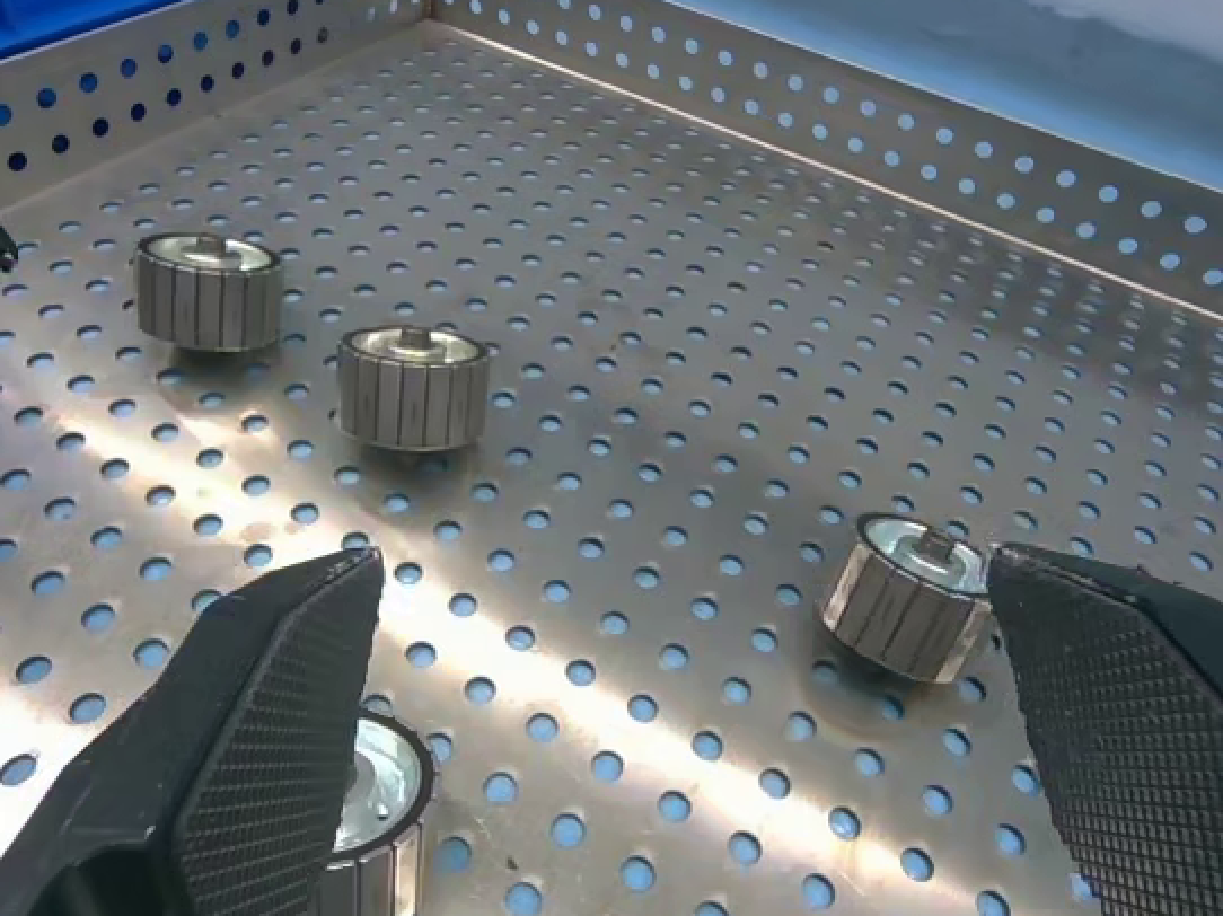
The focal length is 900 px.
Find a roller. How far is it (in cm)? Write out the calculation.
Pixel: (908, 594)
Endpoints: (844, 571), (985, 632)
Apparent size = √((985 - 844)² + (632 - 571)²) = 154 px
Actual size ≈ 3.3 cm
Depth = focal length · actual size / apparent size = 900 · 3.3 / 154 = 19.3 cm
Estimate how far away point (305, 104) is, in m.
0.384
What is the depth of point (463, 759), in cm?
18.7
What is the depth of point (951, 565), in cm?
20.3
